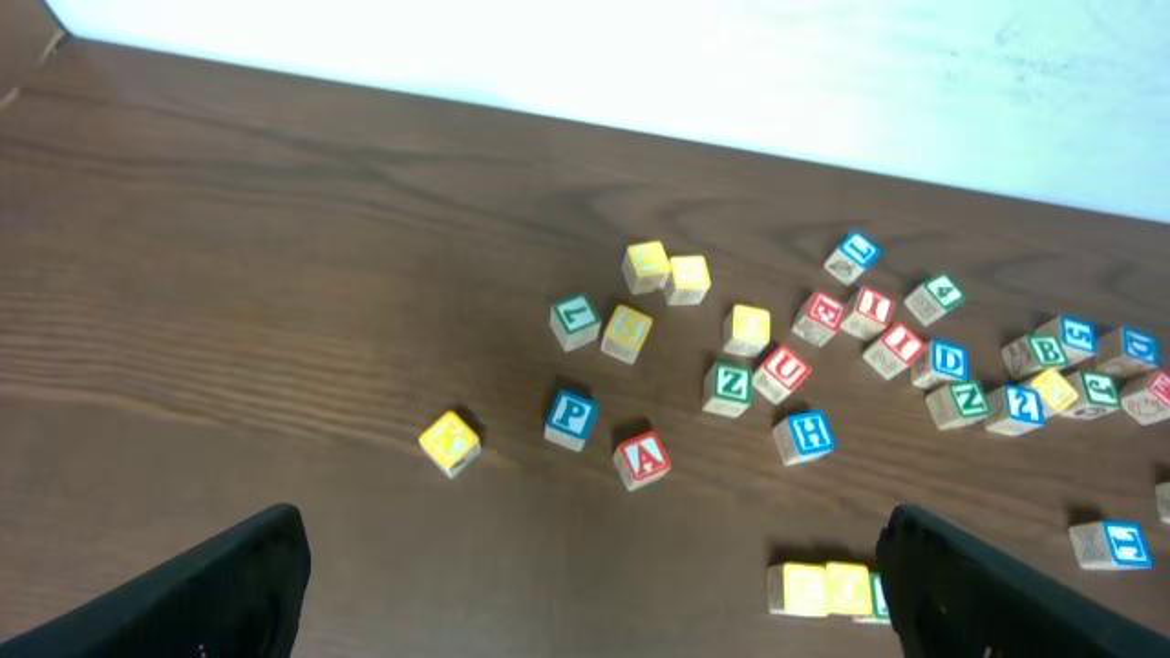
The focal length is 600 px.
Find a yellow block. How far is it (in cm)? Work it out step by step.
Location: (847, 576)
Opposite edges: (848, 564), (850, 615)
Span in the image = sqrt((850 - 848)**2 + (615 - 564)**2) = 51 px
Actual span ~ 3.2 cm
Depth = focal length * actual span / span in the image = 600 * 3.2 / 51 = 37.6 cm
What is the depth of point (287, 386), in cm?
44.2
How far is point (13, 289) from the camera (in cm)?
45.2
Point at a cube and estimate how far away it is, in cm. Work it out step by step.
Location: (571, 419)
Opposite edges: (560, 445), (581, 397)
Span in the image = sqrt((581 - 560)**2 + (445 - 397)**2) = 52 px
Actual span ~ 3.9 cm
Depth = focal length * actual span / span in the image = 600 * 3.9 / 52 = 45.0 cm
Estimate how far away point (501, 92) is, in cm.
57.5
